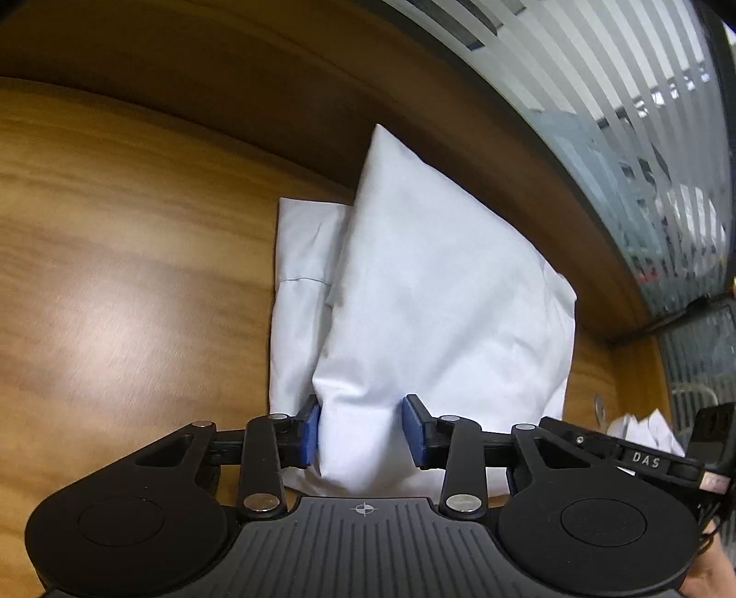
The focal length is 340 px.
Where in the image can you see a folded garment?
(428, 295)

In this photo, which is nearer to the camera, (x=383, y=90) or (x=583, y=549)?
(x=583, y=549)

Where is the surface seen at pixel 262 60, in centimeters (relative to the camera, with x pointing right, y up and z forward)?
(-6.7, 16.5, 16.8)

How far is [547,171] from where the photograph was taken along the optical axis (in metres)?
0.26

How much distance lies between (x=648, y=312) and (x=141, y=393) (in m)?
0.77

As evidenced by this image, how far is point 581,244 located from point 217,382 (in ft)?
1.31

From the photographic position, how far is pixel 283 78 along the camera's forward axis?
18.3cm

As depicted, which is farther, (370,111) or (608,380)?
(608,380)

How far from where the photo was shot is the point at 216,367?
0.531ft

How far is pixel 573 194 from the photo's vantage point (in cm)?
27.8

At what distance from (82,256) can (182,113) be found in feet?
0.43

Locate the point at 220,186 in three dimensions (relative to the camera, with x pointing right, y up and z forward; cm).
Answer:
(-9.4, 8.4, 19.7)

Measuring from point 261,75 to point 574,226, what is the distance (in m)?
0.34

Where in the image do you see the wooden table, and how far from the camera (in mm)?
[120,276], 142 mm

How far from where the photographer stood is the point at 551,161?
0.25 meters

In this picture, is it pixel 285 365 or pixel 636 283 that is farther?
pixel 636 283

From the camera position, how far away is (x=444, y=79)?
0.616 feet

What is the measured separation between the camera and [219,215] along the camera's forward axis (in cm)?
19.0

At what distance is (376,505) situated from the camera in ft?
0.20
